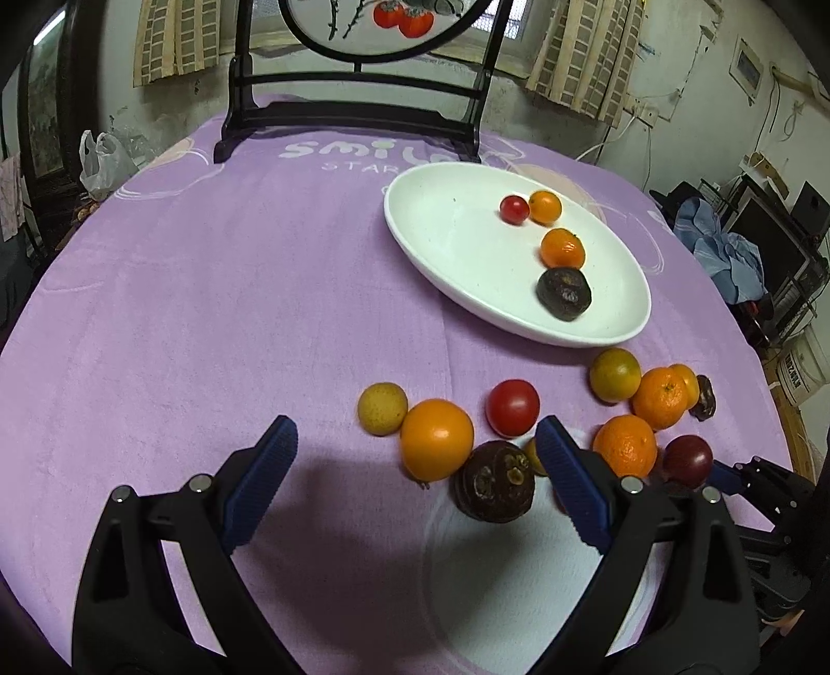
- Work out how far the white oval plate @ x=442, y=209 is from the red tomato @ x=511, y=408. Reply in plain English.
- About 21.2cm.
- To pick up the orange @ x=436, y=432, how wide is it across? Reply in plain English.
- roughly 3.3cm
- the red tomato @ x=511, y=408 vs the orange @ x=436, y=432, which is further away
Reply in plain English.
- The red tomato sits farther back.
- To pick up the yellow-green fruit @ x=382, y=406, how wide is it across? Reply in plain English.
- Approximately 2.4cm.
